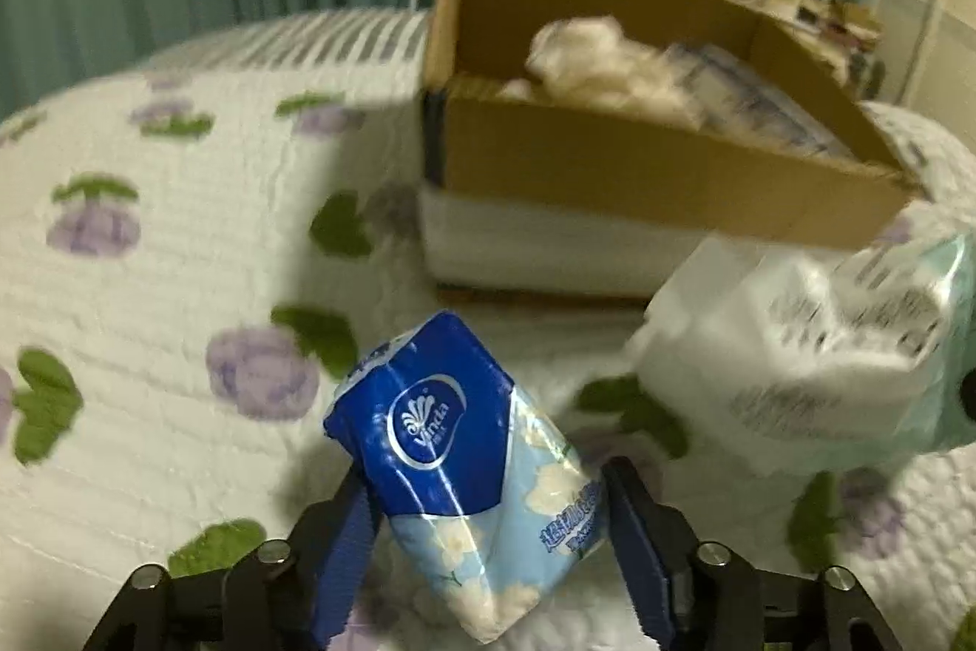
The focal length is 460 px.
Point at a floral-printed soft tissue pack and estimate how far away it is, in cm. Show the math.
Location: (485, 493)
Opposite edges: (393, 529), (537, 410)
Size in pixels = √((537 − 393)² + (529 − 410)²) = 187 px
Real size ≈ 4.4 cm
Depth = focal length × real size ÷ size in pixels = 460 × 4.4 ÷ 187 = 10.8 cm
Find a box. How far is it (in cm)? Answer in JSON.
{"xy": [591, 166], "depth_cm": 14.5}
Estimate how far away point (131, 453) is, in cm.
10.7
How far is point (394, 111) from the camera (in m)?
0.27
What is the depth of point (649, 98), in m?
0.19
